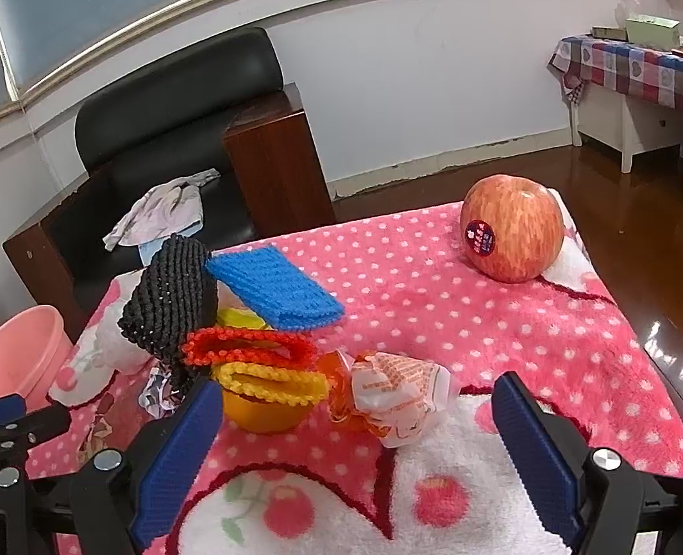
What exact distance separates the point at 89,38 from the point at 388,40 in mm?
1214

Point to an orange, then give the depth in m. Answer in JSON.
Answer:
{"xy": [263, 416], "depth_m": 0.224}

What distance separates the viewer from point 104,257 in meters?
0.92

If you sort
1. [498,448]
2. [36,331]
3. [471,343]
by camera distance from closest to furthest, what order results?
[498,448]
[471,343]
[36,331]

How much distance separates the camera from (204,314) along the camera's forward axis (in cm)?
23.7

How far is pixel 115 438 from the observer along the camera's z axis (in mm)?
220

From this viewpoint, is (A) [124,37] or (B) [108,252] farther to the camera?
(A) [124,37]

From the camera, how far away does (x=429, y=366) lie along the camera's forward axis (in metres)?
0.19

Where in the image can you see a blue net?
[278, 286]

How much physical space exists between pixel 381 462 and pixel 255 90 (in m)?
1.27

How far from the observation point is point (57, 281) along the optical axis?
0.87 m

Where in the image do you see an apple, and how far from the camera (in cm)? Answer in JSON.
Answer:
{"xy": [513, 228], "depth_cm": 25.0}

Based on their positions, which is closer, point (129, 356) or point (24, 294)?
point (129, 356)

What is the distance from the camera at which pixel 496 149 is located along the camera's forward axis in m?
1.61

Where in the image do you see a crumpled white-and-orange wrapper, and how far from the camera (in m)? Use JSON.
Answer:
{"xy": [400, 400], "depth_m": 0.181}

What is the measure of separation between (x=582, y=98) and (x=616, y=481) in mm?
1867

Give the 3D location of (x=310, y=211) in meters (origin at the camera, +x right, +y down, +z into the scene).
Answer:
(-0.071, -0.147, 0.874)

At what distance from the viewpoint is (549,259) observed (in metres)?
0.26

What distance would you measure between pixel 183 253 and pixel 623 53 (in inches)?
61.03

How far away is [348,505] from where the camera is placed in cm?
18.2

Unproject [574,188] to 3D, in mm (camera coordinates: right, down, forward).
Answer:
(901, -347, 1316)
